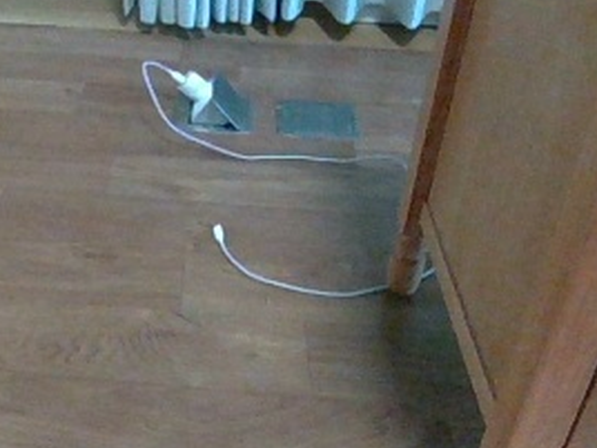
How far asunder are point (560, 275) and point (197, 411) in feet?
1.37

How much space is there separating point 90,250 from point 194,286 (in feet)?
0.46

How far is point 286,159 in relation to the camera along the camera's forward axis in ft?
4.25

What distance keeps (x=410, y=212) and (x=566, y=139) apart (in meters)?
0.42

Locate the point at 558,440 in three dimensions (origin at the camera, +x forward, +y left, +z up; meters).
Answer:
(0.630, -0.172, -0.146)

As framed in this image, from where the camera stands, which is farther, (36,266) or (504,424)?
(36,266)

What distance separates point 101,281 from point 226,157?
0.34m

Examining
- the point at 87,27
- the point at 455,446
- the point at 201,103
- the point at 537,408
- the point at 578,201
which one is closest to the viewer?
the point at 578,201

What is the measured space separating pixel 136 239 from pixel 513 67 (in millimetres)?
545

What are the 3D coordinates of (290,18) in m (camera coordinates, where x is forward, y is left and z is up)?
(1.712, 0.018, 0.389)

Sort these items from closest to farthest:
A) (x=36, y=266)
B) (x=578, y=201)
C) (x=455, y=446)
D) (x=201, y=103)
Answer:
(x=578, y=201) < (x=455, y=446) < (x=36, y=266) < (x=201, y=103)

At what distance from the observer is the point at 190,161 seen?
1256 mm

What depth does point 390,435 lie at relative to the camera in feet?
2.84

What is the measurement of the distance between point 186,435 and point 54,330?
0.20 meters

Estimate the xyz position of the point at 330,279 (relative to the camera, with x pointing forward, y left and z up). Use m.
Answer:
(1.067, -0.035, -0.066)

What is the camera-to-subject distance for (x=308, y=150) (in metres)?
1.33

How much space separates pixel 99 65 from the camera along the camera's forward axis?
1.50 m

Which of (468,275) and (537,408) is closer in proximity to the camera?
(537,408)

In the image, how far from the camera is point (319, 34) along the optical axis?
5.667 feet

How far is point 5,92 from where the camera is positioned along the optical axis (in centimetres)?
137.2

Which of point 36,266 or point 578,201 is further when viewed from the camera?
point 36,266

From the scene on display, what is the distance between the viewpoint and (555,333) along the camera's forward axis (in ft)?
1.89

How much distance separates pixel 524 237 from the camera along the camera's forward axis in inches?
25.24
